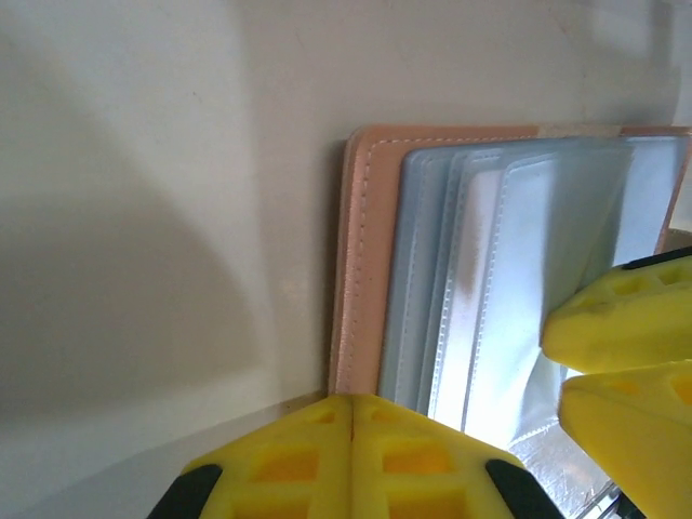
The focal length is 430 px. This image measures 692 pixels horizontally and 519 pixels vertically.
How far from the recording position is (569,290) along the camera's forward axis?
0.453 ft

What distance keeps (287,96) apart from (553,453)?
201 mm

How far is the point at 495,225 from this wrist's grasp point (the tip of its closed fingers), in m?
0.055

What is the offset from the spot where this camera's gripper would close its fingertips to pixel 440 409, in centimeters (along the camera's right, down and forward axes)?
(2.3, 0.5, 1.8)

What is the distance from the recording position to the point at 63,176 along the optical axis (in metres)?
0.056

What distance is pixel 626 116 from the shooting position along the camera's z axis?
0.137 m

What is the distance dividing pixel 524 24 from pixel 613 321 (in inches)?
3.46

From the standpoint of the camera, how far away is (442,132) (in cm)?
9.0

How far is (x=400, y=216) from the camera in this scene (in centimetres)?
8.6

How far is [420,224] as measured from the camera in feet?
0.289

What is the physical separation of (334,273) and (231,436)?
0.130 feet

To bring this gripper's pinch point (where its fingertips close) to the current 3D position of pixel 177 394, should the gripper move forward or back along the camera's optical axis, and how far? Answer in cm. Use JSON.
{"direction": "back", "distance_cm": 1.7}

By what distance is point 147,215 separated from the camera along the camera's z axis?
64 mm

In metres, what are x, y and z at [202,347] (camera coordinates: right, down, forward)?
(-0.026, 0.016, 0.077)

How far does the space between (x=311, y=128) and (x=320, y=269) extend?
28mm

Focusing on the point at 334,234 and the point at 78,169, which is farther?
the point at 334,234

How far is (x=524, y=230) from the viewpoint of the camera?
11.1cm

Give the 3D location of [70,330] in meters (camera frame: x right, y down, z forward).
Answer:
(-0.041, 0.011, 0.063)

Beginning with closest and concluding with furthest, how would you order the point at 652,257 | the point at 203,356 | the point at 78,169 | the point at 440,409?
the point at 78,169 < the point at 203,356 < the point at 440,409 < the point at 652,257

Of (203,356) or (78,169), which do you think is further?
(203,356)

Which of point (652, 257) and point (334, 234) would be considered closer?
point (334, 234)

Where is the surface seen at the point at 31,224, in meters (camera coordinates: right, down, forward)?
(-0.042, -0.005, 0.056)

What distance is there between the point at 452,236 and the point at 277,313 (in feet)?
0.134

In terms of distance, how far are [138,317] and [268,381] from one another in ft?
0.100

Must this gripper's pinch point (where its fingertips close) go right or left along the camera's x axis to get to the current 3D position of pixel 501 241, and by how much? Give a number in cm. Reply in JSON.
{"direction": "right", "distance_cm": 3.6}

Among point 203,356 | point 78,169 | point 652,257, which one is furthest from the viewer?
point 652,257

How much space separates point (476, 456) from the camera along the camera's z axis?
0.065 metres
